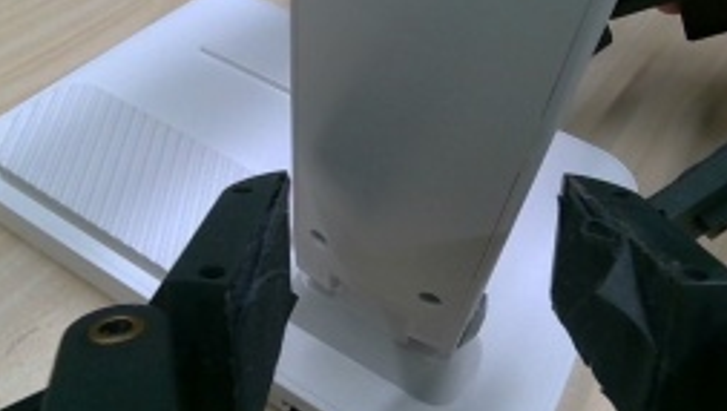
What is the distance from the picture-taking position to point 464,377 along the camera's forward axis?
141 mm

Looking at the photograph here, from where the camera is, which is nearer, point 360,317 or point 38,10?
point 360,317

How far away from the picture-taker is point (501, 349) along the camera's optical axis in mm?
150

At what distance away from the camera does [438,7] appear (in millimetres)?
64

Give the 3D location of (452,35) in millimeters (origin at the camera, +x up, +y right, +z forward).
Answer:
(18, 9, 65)

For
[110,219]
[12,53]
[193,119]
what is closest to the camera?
[110,219]

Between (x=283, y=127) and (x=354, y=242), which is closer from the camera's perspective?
(x=354, y=242)

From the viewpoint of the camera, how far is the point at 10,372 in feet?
0.505

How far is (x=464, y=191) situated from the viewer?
7.9 cm

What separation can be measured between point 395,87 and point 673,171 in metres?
0.174

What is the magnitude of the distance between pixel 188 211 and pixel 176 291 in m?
0.094

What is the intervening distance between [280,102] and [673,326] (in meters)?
0.150

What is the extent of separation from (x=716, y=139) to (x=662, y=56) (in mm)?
48

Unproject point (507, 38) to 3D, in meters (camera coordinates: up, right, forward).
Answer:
(0.017, 0.014, 0.062)

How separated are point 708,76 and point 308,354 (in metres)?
0.203

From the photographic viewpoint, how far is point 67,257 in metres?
0.162

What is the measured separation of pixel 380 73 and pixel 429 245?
28mm

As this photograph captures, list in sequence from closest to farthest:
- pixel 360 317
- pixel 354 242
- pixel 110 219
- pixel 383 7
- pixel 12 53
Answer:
pixel 383 7, pixel 354 242, pixel 360 317, pixel 110 219, pixel 12 53

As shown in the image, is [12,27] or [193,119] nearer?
[193,119]

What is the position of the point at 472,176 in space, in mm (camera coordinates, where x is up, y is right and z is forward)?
(4, 13, 76)

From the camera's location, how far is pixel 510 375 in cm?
14.6

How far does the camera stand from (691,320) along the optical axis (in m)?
0.069

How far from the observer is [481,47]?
2.53 inches
